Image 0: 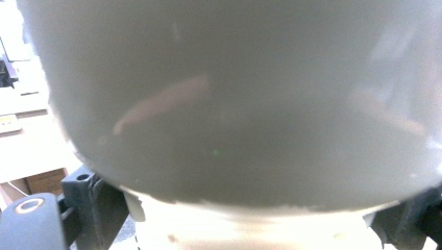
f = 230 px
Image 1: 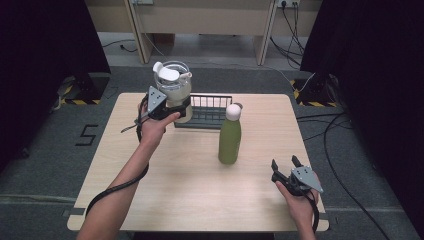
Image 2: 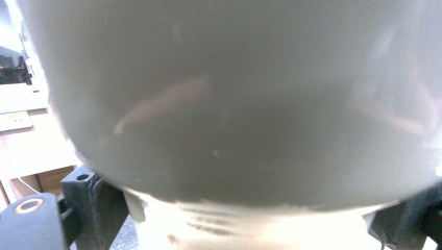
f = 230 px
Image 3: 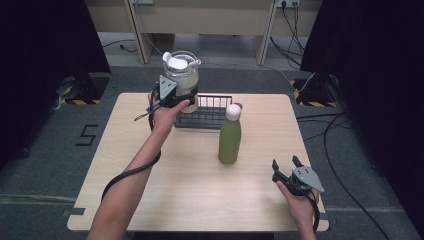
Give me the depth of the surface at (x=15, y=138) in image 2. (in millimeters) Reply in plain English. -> Its depth is about 1101 millimeters.
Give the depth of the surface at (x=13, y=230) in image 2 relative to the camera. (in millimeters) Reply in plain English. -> It's 58 millimeters away.
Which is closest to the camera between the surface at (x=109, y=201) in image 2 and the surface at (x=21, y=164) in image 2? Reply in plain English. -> The surface at (x=109, y=201) in image 2 is in front.
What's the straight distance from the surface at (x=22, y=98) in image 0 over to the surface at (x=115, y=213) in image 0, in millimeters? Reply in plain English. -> The distance is about 1348 millimeters.
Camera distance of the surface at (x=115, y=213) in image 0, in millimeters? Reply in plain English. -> That's 90 millimeters.
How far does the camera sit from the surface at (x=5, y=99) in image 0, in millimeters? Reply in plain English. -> 1051 millimeters or so.
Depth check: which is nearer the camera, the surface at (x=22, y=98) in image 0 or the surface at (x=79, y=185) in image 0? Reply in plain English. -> That's the surface at (x=79, y=185) in image 0.
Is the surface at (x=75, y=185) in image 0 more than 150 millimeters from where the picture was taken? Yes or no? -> No.
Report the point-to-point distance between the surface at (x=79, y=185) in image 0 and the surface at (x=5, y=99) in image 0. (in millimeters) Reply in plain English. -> roughly 1374 millimeters
